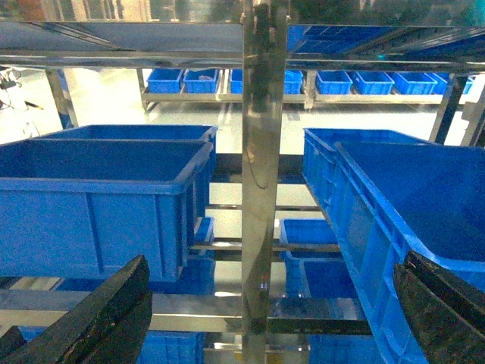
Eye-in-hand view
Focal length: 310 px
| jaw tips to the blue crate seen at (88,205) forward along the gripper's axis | 293mm. |
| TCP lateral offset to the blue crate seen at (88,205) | 241mm to the left. |
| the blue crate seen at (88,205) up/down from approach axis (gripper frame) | 173mm down. |
